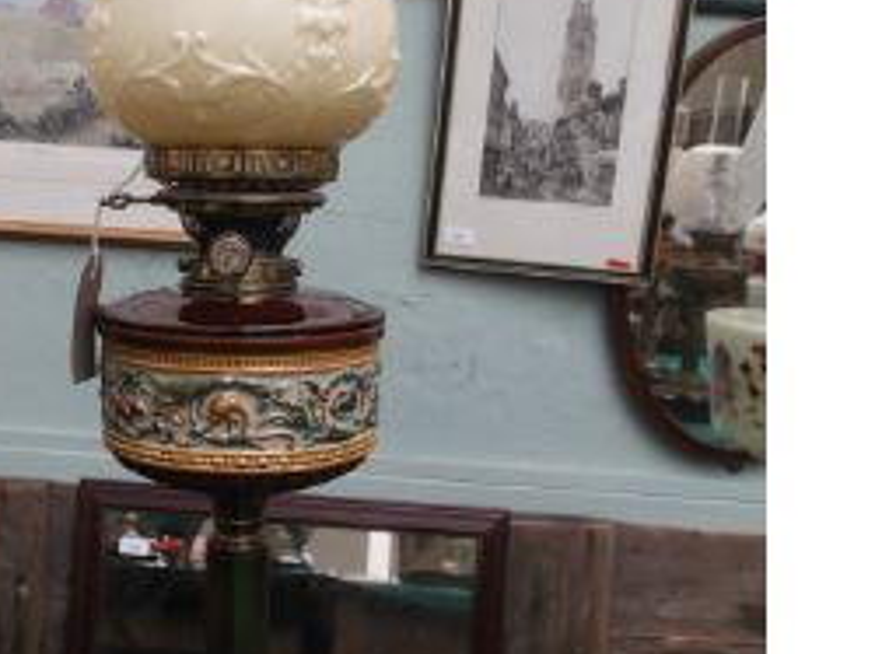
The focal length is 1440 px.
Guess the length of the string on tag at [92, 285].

115 mm

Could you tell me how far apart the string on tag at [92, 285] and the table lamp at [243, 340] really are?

108 mm

